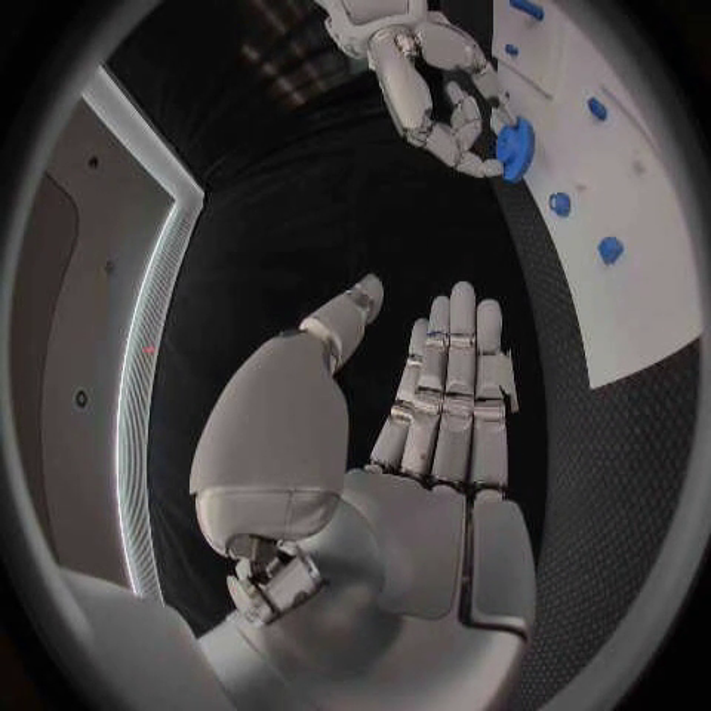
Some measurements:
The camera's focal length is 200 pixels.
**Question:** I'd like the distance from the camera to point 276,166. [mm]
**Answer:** That's 1025 millimetres.

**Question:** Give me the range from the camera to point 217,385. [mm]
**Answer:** Around 709 millimetres.

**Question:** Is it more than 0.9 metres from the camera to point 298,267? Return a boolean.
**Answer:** false

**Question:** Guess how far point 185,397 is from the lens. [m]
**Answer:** It's 0.75 metres away.

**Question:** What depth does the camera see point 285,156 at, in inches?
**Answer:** 41 inches.

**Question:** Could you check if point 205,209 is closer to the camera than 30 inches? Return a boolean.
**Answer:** false

